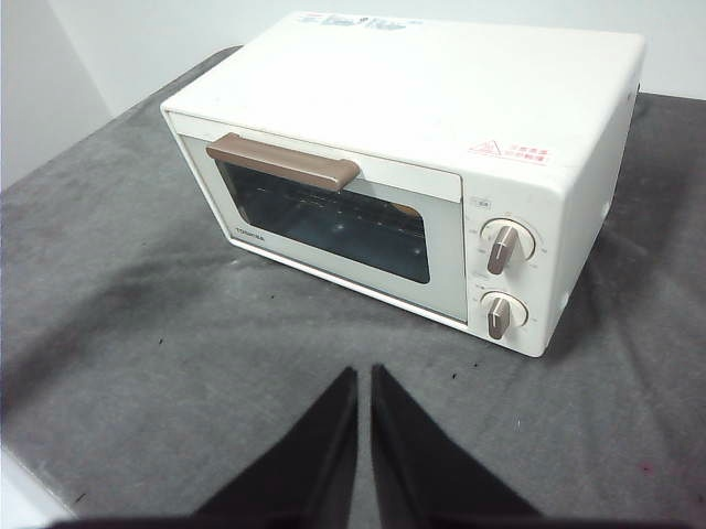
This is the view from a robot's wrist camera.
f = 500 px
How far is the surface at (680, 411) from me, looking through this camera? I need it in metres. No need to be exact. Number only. 0.38
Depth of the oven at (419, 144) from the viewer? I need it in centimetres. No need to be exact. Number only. 33
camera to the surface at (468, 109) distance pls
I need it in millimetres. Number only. 355
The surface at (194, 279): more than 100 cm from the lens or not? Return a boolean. False
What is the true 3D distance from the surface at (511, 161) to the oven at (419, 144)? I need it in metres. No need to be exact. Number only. 0.06
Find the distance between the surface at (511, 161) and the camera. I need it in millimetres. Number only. 305
